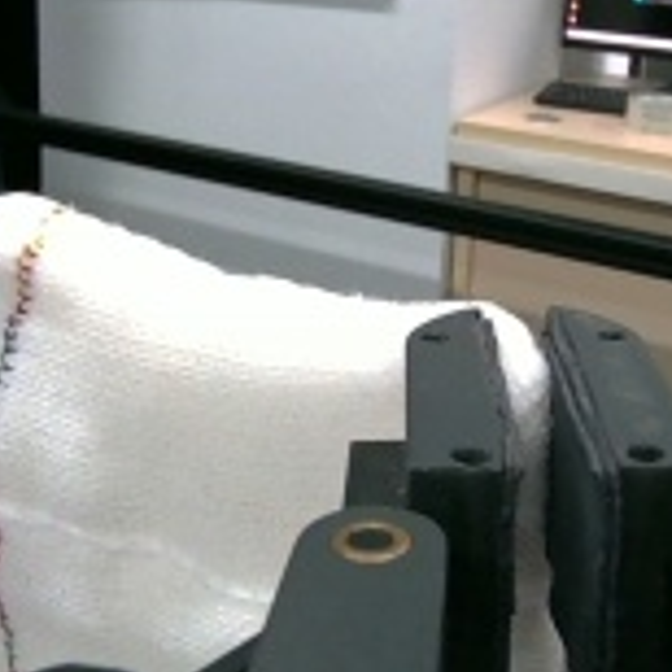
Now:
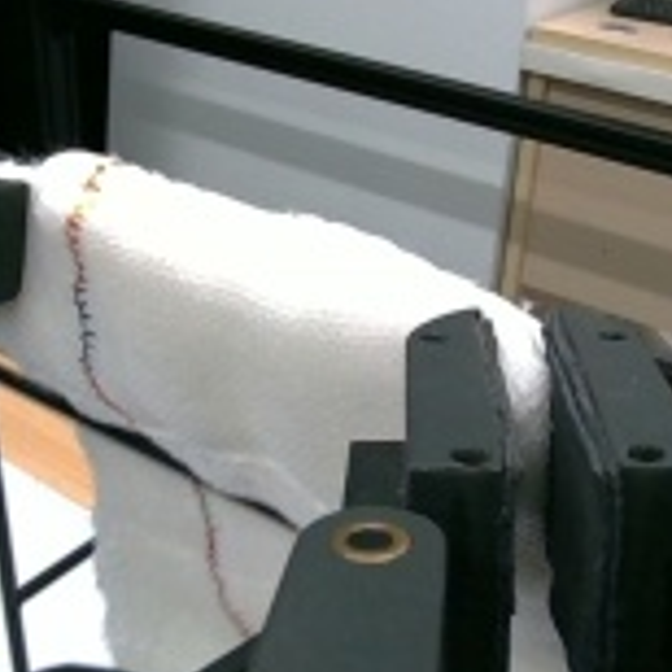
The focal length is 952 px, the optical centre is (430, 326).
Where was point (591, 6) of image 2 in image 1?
[515, 98]
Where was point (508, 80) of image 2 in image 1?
[437, 177]
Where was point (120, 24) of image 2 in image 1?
[49, 138]
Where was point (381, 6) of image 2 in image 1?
[309, 109]
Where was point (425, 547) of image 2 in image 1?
on the gripper
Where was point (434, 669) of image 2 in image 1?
on the gripper
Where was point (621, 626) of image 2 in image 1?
on the gripper
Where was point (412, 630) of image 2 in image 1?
on the gripper
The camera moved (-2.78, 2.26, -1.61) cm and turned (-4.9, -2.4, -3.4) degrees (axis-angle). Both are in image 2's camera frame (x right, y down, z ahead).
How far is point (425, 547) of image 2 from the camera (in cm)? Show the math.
Same point in image 1: it moves with the camera, so can't triangulate
Depth ≈ 6.8 cm
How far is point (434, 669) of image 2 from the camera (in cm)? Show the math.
Same point in image 1: it moves with the camera, so can't triangulate
Depth ≈ 5.5 cm
